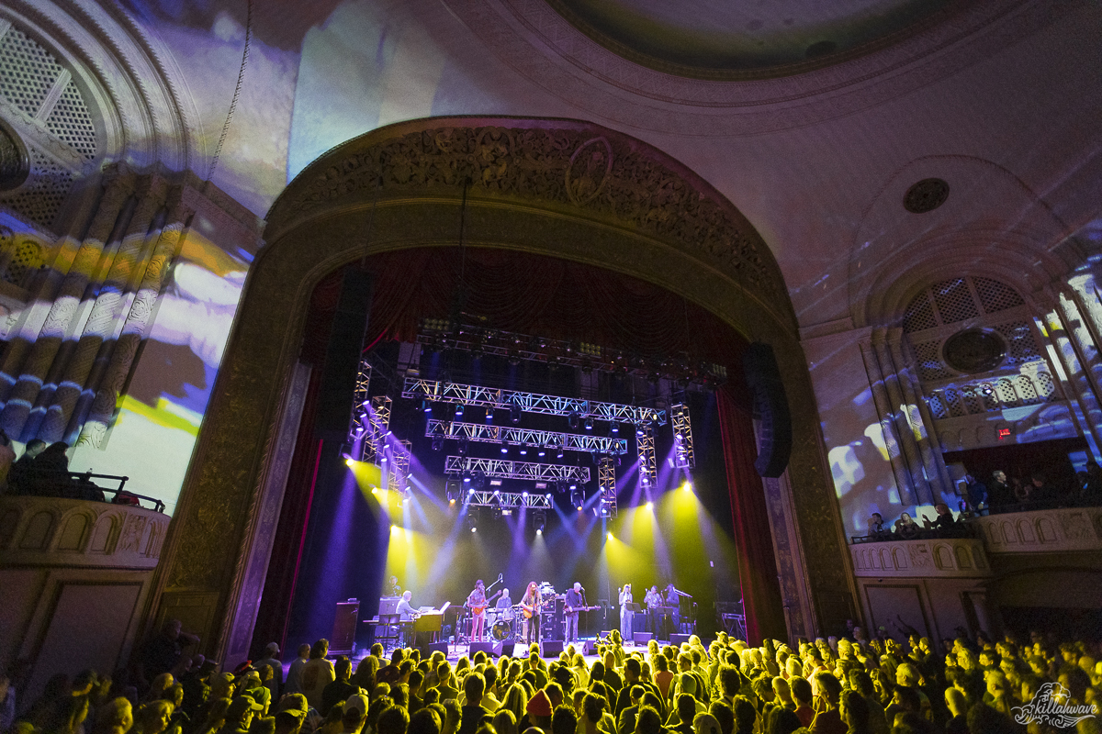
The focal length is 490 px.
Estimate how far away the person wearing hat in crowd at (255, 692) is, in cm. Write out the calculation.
Endpoints: (251, 671), (260, 718)
True span ~ 28.4 cm
Span in pixels = sqrt((260 - 251)**2 + (718 - 671)**2) = 48 px
Distance from the camera = focal length * true span / span in pixels = 490 * 28.4 / 48 = 289.9 cm
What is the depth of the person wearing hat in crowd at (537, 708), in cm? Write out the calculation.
Endpoints: (545, 691), (545, 733)
True span ~ 26.6 cm
Span in pixels = 733 - 691 = 42 px
Distance from the camera = focal length * true span / span in pixels = 490 * 26.6 / 42 = 310.3 cm
